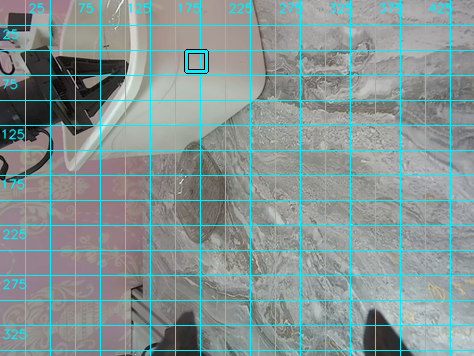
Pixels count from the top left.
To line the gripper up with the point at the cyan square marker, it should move 8.3 cm left and 1.5 cm up.
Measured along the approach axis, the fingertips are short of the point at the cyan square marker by 27.8 cm.
